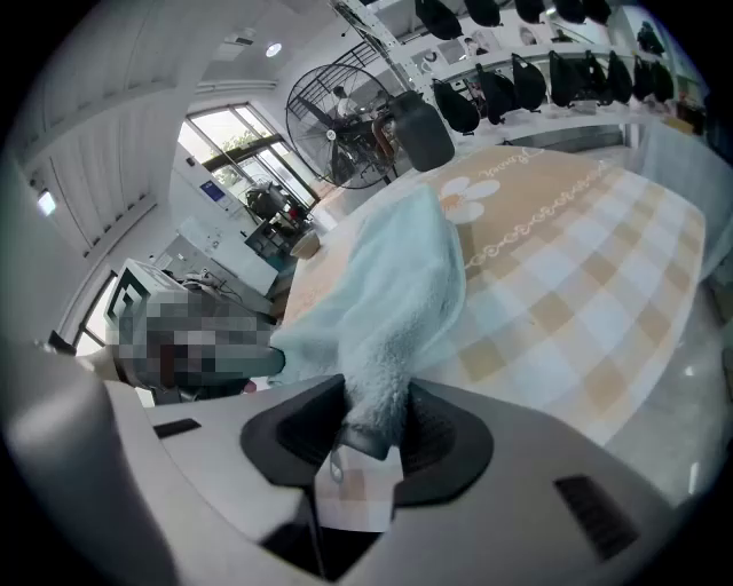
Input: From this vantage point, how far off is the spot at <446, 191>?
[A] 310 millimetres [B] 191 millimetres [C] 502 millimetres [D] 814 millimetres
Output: [A] 310 millimetres
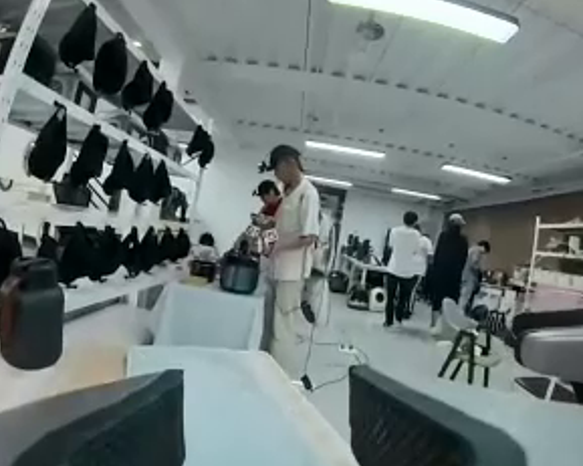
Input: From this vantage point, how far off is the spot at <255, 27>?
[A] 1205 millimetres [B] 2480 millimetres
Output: [B] 2480 millimetres
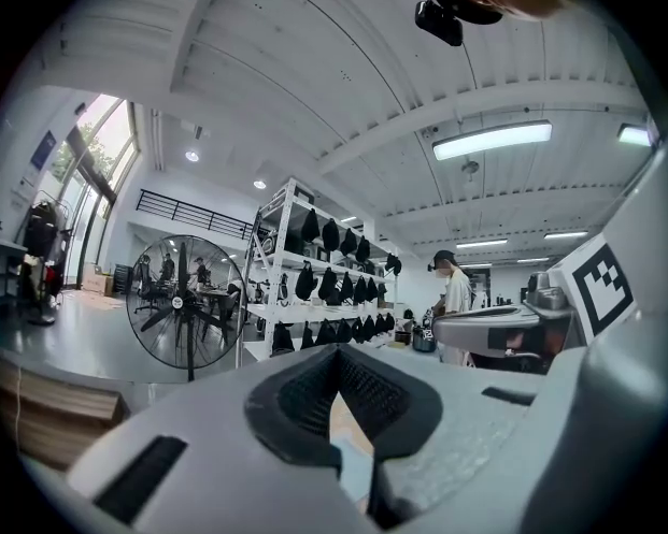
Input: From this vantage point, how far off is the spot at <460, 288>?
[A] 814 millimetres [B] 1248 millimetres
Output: [B] 1248 millimetres
